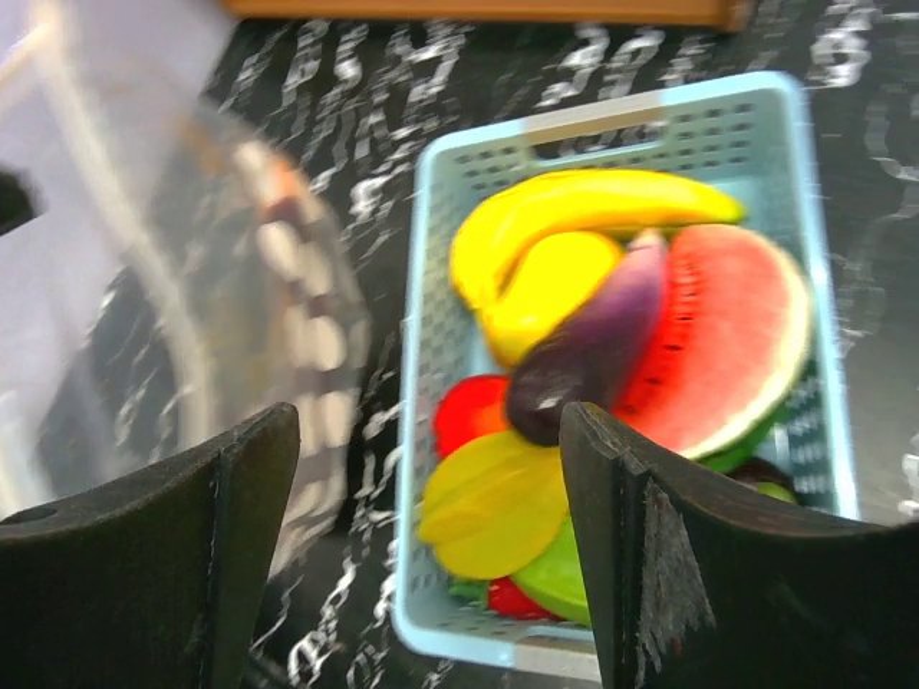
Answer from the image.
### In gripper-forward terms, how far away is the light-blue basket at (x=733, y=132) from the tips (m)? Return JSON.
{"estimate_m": 0.215}

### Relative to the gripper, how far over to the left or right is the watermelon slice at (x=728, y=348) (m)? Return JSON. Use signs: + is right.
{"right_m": 0.130}

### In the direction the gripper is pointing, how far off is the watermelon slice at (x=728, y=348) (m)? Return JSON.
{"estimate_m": 0.078}

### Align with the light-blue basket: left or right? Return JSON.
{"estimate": "right"}

